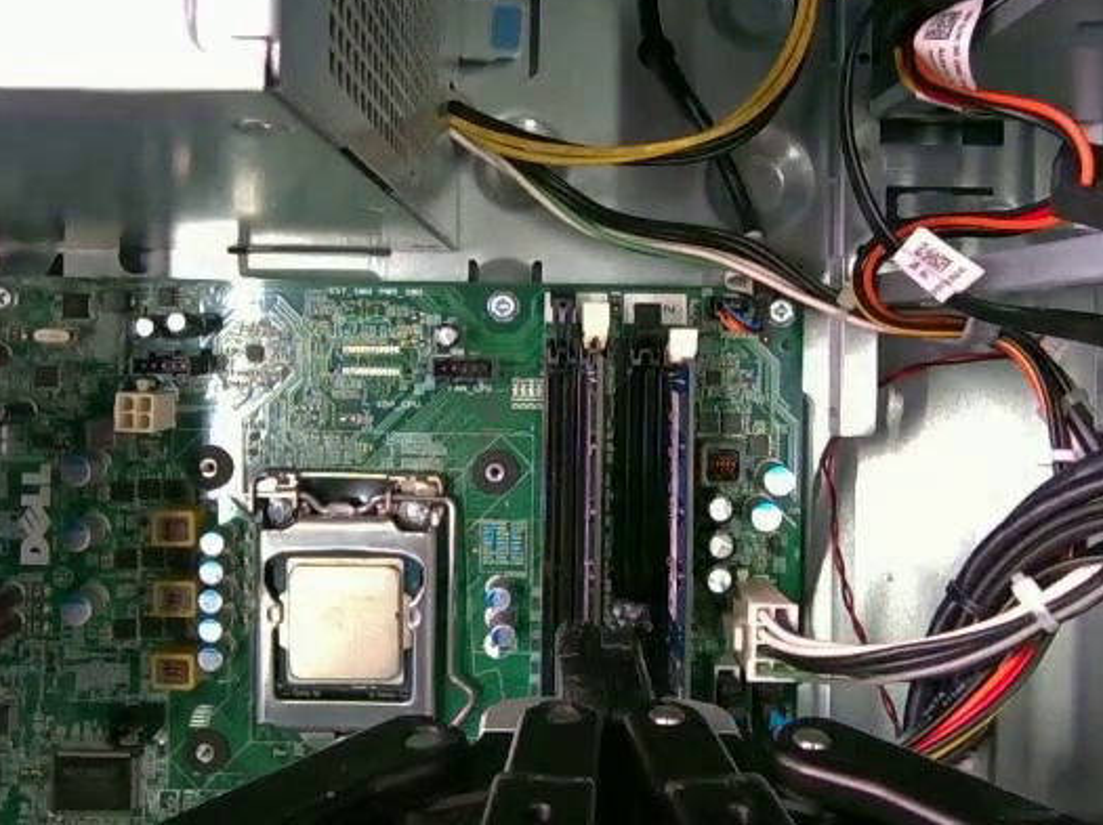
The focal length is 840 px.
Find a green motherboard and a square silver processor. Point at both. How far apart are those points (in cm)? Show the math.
Green motherboard: at (99, 462), depth ~ 21.6 cm
Square silver processor: at (343, 630), depth ~ 21.2 cm
Difference across the image ~ 7.7 cm
Depth difference = 21.6 - 21.2 = 0.4 cm
Straight-line distance = sqrt(difference across the image**2 + depth difference**2) = sqrt(7.7**2 + 0.4**2) = 7.7 cm
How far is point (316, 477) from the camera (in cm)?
21.7
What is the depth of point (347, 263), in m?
0.22
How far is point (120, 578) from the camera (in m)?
0.22
